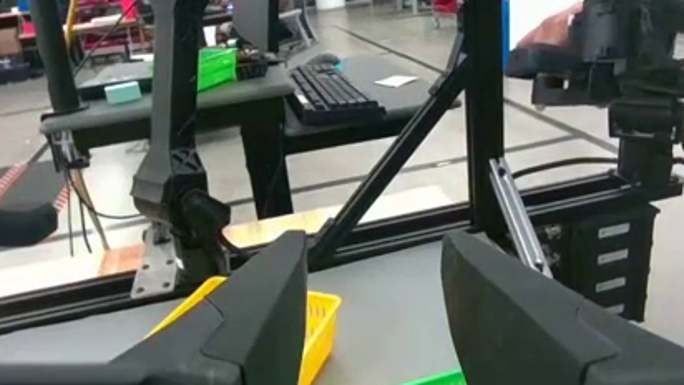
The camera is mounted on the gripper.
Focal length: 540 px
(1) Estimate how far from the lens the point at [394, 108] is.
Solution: Looks like 103.9 centimetres.
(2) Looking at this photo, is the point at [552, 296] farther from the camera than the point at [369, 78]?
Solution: no
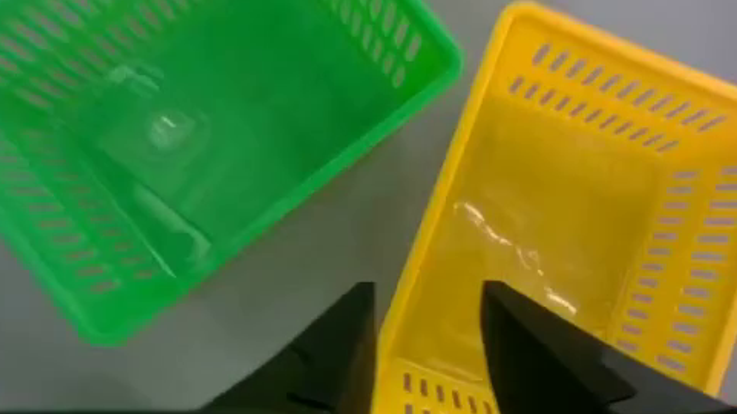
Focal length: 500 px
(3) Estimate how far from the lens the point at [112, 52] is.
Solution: Looks like 22.1 centimetres.
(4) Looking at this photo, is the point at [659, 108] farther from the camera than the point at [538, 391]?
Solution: yes
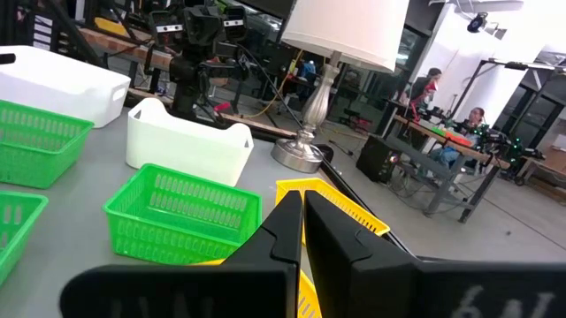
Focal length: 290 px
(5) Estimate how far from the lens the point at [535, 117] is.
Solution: Looks like 383.9 centimetres.
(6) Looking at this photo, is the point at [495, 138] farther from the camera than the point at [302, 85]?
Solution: no
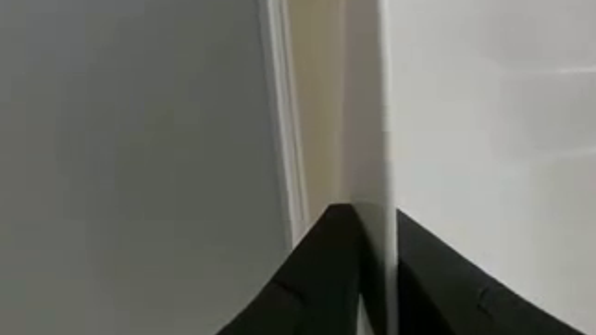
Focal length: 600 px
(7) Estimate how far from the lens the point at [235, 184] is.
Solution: Looks like 24.1 centimetres.
